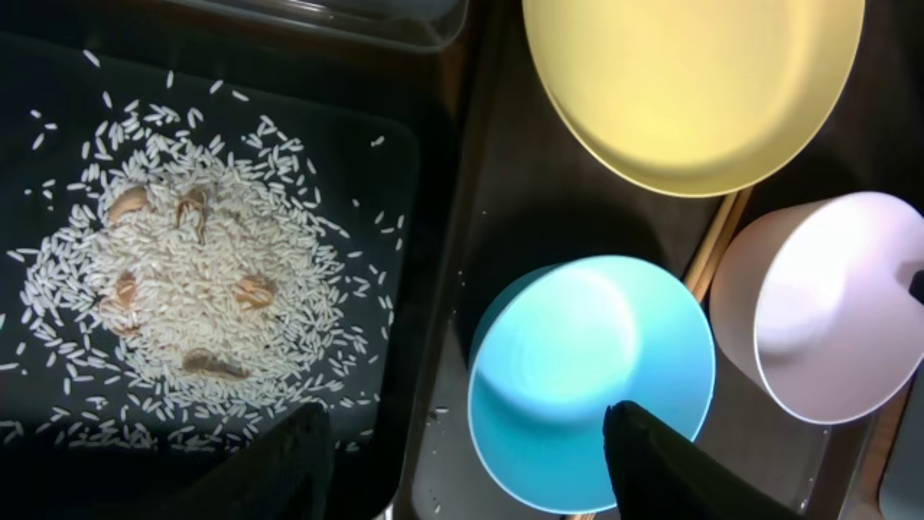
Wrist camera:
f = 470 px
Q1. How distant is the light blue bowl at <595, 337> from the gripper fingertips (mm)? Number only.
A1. 172

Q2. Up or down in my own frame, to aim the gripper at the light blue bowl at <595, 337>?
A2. down

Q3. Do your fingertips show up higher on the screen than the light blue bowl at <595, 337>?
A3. no

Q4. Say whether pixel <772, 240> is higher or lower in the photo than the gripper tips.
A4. higher

